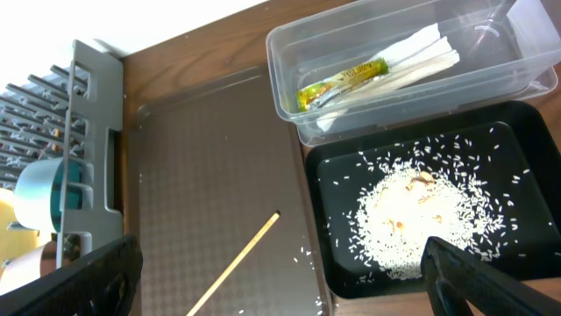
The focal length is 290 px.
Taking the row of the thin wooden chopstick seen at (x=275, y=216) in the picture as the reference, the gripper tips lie below it.
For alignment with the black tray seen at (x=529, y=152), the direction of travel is right.
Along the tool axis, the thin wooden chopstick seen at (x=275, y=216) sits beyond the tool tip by 25.9 cm.
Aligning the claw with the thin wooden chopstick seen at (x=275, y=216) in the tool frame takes 0.5 cm to the left and 17.2 cm down.
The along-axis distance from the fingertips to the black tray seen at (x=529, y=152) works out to 23.6 cm.
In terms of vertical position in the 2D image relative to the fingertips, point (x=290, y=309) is further down.
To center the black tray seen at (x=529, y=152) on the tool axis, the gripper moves 29.6 cm to the right and 6.3 cm down.
